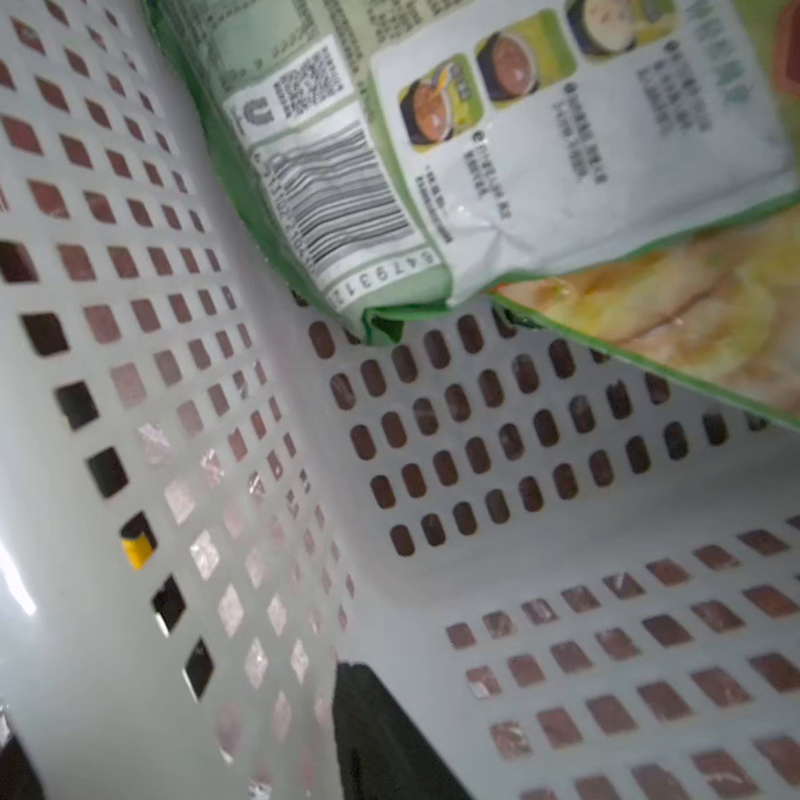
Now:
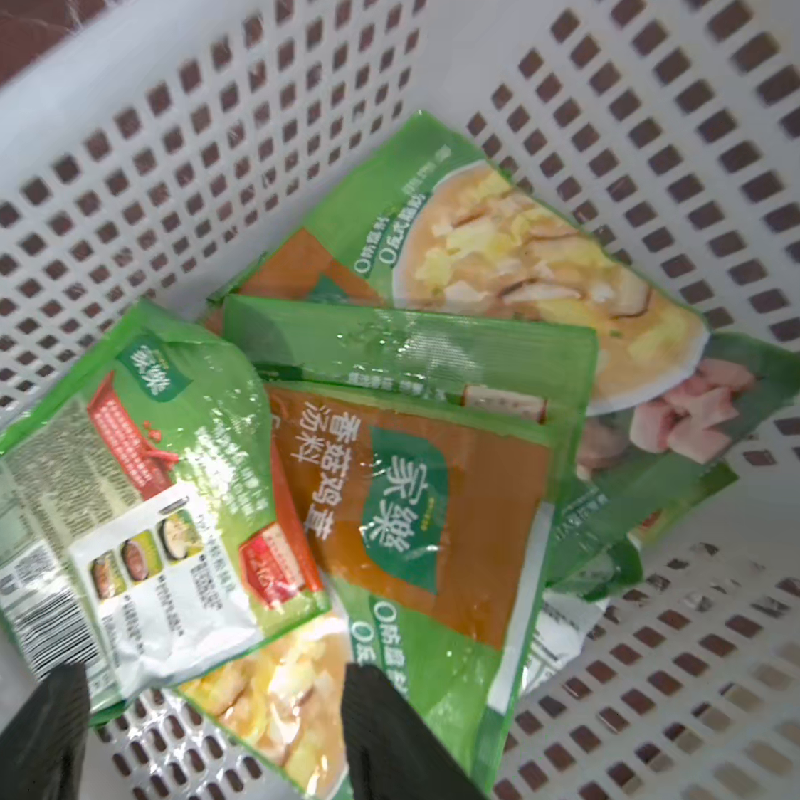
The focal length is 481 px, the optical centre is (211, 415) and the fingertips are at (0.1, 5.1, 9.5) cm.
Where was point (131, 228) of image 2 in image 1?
out of view
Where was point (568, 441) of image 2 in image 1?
out of view
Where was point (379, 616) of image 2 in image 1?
out of view
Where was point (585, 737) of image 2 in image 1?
out of view
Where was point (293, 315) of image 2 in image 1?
out of view
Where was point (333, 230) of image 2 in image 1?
out of view
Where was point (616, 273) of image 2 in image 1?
out of view
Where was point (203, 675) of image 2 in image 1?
[616, 265]
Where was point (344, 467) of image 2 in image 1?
out of view
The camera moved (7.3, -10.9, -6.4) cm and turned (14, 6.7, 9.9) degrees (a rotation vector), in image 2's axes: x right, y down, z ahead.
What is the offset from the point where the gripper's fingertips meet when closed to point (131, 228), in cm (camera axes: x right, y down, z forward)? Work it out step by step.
In image 1: out of view, so can't triangulate
Depth ≈ 16.5 cm
Right of the camera ≈ -2.8 cm
Down from the camera ≈ -6.0 cm
Offset = (right, down, depth) - fingertips = (-2.8, -6.0, 16.5) - (0.1, 5.1, 9.5) = (-2.9, -11.1, 7.0) cm
Between the fingers? no
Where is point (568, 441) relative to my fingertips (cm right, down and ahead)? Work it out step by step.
In image 1: out of view, so can't triangulate
Depth ≈ 14.8 cm
Right of the camera = (x - centre x) × depth / focal length = (568 - 211) × 14.8 / 481 = 11.0 cm
Down from the camera = (y - centre y) × depth / focal length = (441 - 415) × 14.8 / 481 = 0.8 cm
Offset = (right, down, depth) - fingertips = (11.0, 0.8, 14.8) - (0.1, 5.1, 9.5) = (10.9, -4.3, 5.3) cm
Between the fingers? no
